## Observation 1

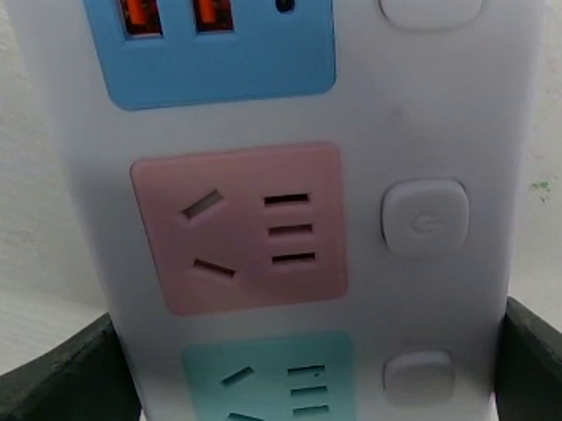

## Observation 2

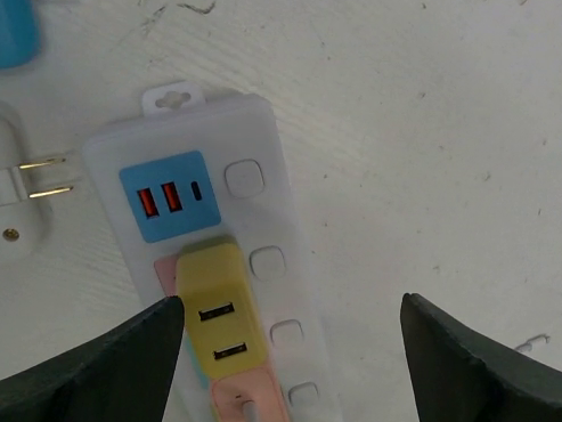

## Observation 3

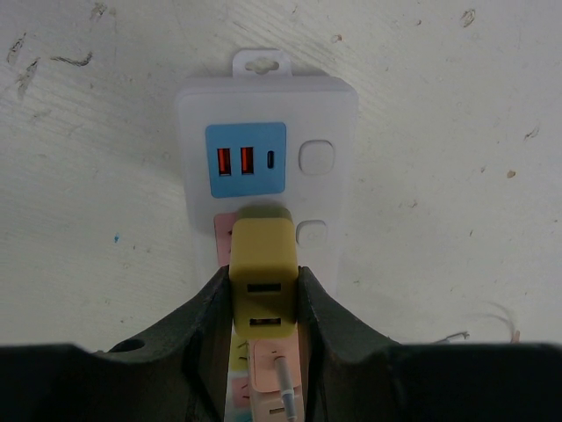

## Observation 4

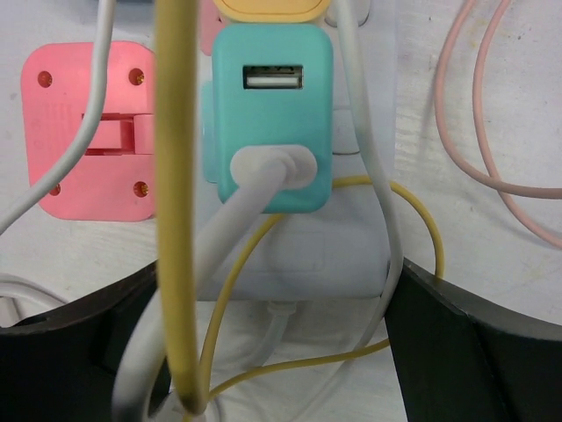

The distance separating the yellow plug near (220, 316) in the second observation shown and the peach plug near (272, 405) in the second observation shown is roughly 6cm.
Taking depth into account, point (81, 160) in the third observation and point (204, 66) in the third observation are 7cm apart.
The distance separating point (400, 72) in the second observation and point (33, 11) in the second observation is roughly 17cm.
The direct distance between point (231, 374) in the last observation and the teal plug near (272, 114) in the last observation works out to 13cm.
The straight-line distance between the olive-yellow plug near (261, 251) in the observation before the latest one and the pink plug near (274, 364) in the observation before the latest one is 7cm.
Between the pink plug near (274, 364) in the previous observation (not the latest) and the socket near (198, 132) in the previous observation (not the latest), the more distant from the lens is the pink plug.
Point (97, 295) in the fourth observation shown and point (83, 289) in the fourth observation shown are 10cm apart.
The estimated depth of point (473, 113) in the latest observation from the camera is 14cm.
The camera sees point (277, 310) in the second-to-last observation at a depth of 13cm.
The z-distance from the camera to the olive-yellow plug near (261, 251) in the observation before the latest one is 13cm.
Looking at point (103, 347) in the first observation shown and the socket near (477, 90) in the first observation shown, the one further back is point (103, 347) in the first observation shown.
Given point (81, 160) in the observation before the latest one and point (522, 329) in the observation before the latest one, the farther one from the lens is point (522, 329) in the observation before the latest one.
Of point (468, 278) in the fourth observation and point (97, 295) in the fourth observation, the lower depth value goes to point (97, 295) in the fourth observation.
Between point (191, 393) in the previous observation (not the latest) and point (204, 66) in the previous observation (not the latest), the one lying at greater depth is point (204, 66) in the previous observation (not the latest).
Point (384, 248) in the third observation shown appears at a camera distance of 23cm.
